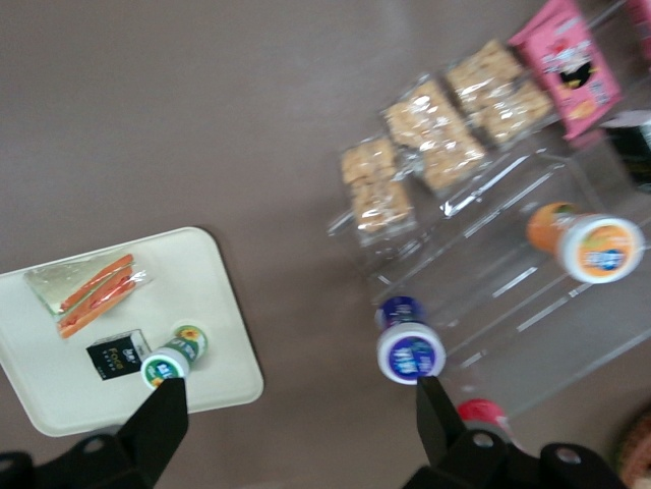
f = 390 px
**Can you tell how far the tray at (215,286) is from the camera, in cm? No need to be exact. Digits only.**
53

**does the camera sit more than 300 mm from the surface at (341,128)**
Yes.

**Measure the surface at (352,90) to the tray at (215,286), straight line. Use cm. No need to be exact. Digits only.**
31

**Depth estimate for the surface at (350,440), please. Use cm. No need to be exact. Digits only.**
58

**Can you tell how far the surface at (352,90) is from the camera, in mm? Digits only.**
450

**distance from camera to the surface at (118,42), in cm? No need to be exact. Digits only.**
46

